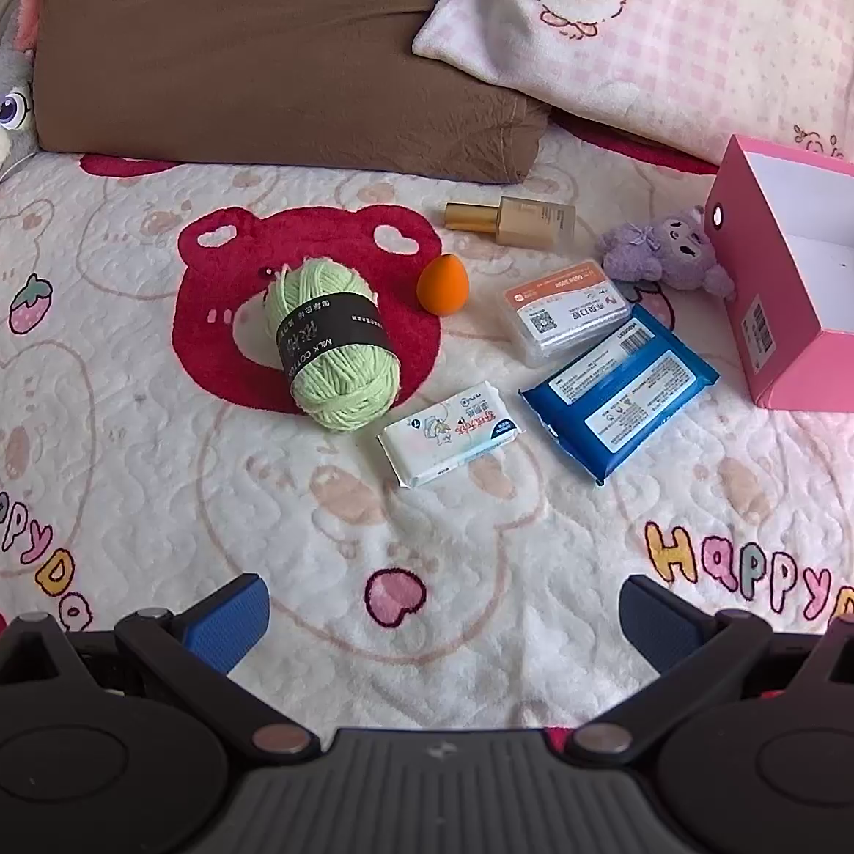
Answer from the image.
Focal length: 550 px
- How wide should I open the fingers to get around the orange sponge egg at (443, 284)? Give it in centimetres.
= 4.0
- Pick the farther one: the green yarn ball at (332, 344) or the orange sponge egg at (443, 284).
= orange sponge egg
- I'd like to know the distance between the purple plush at (665, 253) and the brown pillow at (281, 80). Give it in centimetres.
= 38.3
- What gripper opening do I need for the small white tissue pack at (449, 441)? Give it in centimetres.
= 4.4
- For the blue wipes pack at (618, 391) and the gold cap at (472, 218), which is farther from the camera?
= gold cap
